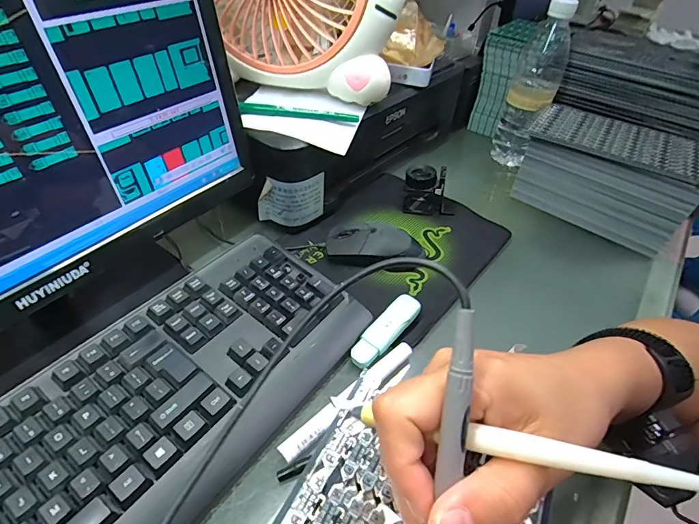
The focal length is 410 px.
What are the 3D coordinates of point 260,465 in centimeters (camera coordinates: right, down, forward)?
(-6.7, 15.3, 30.8)

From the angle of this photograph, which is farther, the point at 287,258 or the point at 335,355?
the point at 287,258

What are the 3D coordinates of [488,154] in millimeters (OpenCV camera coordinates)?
(226, -175, 669)

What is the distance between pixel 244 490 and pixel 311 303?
16.0 centimetres

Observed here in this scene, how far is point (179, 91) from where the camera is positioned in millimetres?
363

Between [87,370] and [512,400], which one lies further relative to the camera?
[87,370]

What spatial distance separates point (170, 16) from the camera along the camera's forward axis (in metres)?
0.34

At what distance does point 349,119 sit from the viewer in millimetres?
459

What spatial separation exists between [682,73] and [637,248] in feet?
0.79

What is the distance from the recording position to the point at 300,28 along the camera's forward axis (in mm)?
437

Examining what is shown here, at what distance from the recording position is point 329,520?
0.647 feet

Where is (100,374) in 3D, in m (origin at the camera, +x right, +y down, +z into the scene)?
(-0.187, 0.085, 0.310)

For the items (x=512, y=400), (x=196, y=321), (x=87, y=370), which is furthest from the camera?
(x=196, y=321)

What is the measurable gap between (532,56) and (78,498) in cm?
70.8

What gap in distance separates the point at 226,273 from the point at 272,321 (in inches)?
2.78

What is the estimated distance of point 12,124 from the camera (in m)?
0.28

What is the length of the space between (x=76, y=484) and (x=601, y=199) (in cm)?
58.4

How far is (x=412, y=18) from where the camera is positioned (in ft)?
1.83

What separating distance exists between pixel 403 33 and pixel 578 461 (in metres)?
0.57

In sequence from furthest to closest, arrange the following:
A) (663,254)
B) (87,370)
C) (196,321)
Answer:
(663,254), (196,321), (87,370)

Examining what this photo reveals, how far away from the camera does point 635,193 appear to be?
473 millimetres

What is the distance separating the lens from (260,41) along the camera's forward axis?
1.492ft
